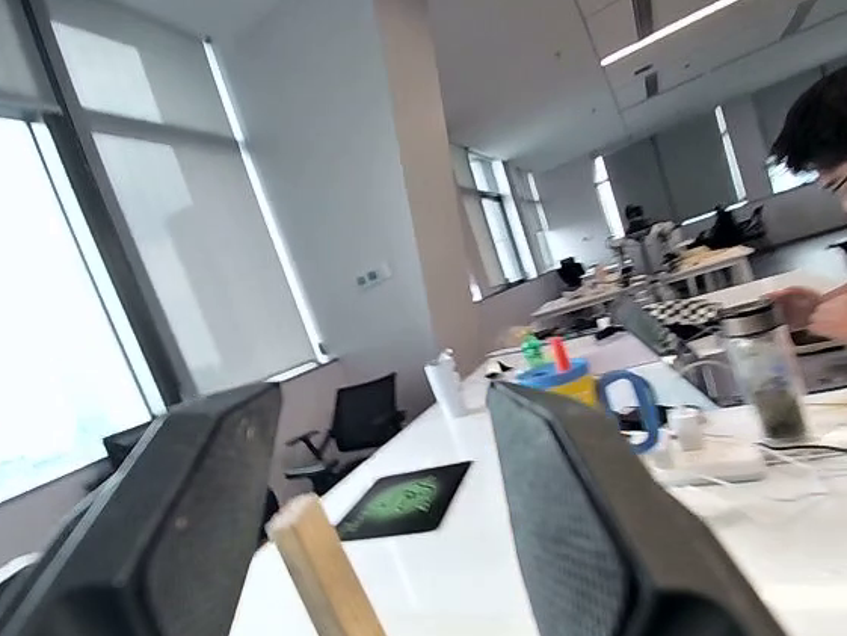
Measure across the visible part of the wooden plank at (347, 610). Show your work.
Physical size ≈ 3.3 cm
Edge pixels: (315, 626), (368, 600)
Size in pixels = √((368 - 315)² + (626 - 600)²) = 59 px
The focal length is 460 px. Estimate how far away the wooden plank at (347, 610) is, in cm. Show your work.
Distance = focal length × physical size / size in pixels = 460 × 3.3 / 59 = 25.7 cm
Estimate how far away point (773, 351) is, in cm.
56.0
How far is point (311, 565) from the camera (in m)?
0.25
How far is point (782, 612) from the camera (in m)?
0.35
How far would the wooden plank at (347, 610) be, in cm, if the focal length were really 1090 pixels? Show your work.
Distance = focal length × physical size / size in pixels = 1090 × 3.3 / 59 = 61.0 cm
